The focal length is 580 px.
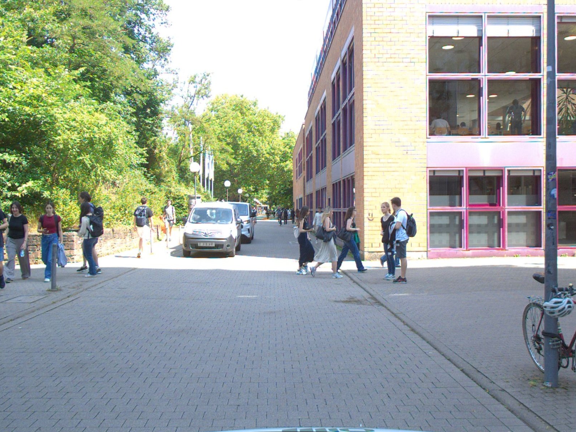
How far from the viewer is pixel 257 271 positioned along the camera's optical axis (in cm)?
1497

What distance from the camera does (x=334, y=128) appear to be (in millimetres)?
27979

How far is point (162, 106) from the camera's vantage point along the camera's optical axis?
42.6 m

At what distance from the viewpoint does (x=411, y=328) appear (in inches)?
309

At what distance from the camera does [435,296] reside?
10.5m

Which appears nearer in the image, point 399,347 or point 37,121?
point 399,347

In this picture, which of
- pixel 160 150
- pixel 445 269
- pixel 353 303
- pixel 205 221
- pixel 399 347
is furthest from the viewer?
pixel 160 150

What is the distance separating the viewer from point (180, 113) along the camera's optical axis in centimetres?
4908

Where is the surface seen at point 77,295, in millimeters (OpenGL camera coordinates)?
(-3713, -1344, -10352)

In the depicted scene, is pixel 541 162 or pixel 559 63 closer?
pixel 559 63

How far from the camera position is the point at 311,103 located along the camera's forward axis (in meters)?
42.6

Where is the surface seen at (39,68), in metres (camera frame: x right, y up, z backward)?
(-8.02, 4.53, -18.86)

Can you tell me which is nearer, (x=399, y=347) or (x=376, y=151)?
(x=399, y=347)

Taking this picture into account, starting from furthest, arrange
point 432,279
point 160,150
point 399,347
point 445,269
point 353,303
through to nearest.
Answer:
1. point 160,150
2. point 445,269
3. point 432,279
4. point 353,303
5. point 399,347

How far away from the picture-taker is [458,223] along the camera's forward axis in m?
18.5

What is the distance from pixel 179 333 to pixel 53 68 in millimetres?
15864

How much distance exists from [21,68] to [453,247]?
1441cm

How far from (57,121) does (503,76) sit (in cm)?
1353

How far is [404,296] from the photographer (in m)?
10.7

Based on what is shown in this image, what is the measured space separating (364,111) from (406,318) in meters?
10.7

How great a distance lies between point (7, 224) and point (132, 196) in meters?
14.3

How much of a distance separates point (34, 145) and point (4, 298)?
913 cm

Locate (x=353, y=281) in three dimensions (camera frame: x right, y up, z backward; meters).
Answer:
(1.50, -1.43, -13.24)
